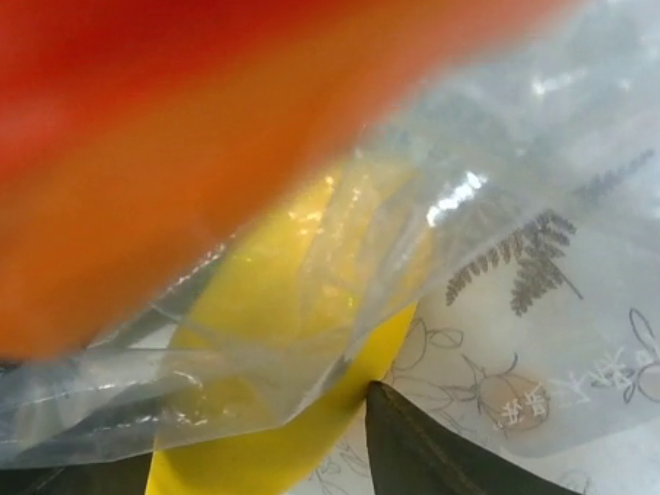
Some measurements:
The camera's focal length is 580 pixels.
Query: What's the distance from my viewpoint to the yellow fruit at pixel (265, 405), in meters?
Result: 0.149 meters
